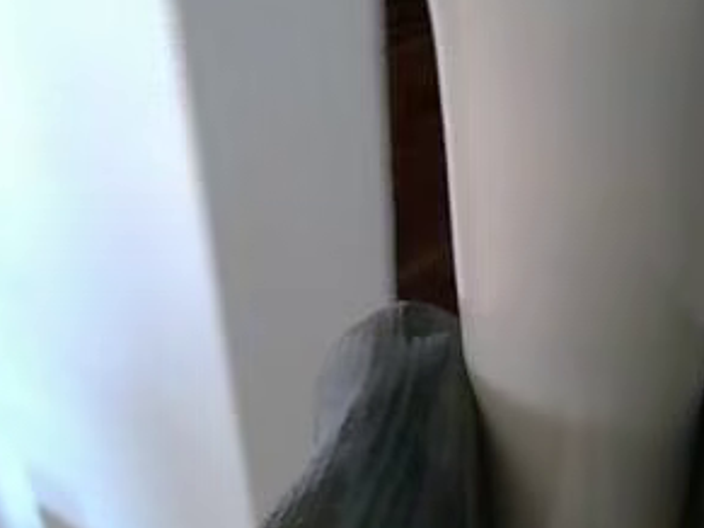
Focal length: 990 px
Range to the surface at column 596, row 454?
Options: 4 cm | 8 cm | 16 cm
8 cm
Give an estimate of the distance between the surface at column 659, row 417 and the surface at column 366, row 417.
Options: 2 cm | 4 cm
2 cm
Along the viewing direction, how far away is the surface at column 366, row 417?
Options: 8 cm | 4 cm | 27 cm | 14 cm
8 cm
